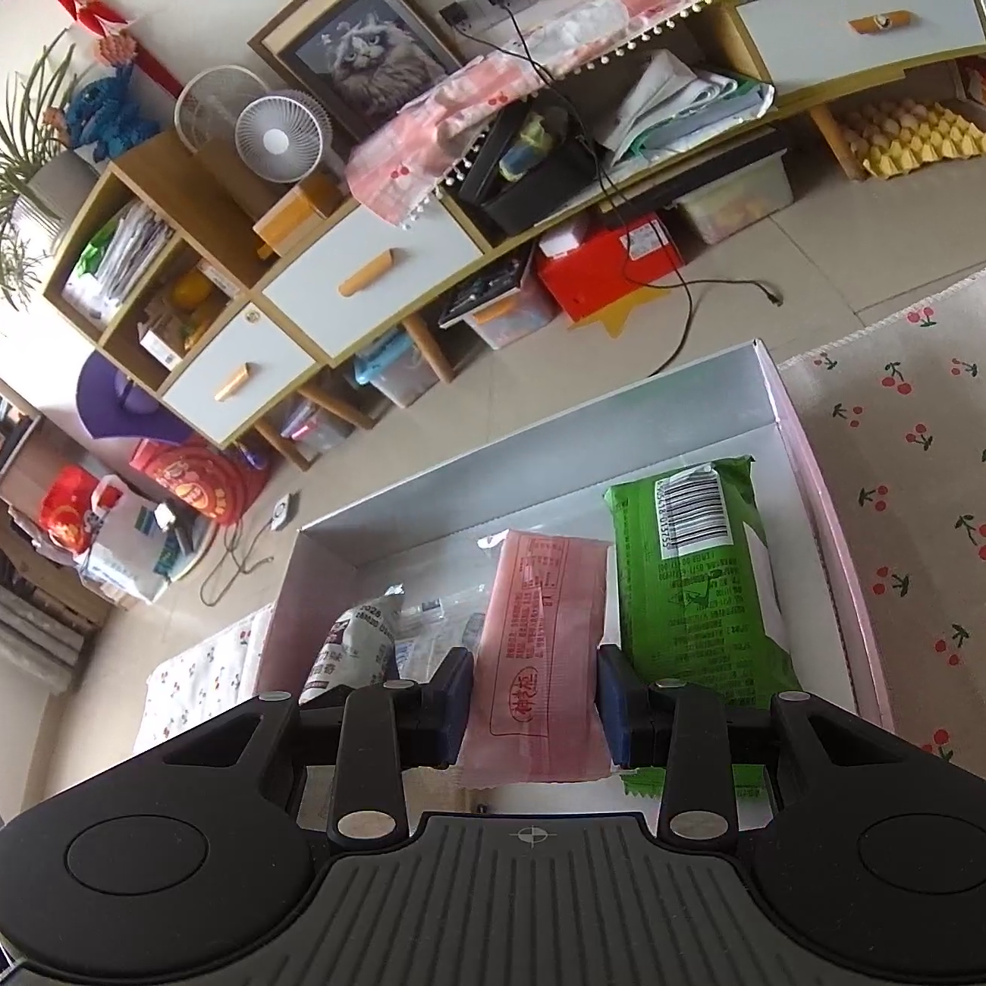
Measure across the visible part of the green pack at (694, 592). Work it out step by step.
True span ≈ 4.4 cm
Opposite edges: (619, 608), (771, 577)
Span in the image = √((771 − 619)² + (608 − 577)²) = 155 px
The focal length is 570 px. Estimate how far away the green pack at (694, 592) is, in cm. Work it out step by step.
Depth = focal length × true span / span in the image = 570 × 4.4 / 155 = 16.2 cm
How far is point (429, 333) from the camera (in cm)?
100.1
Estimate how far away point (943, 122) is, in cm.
63.5
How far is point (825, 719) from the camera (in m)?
0.078
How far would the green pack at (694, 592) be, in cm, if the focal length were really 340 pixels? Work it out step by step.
Depth = focal length × true span / span in the image = 340 × 4.4 / 155 = 9.7 cm
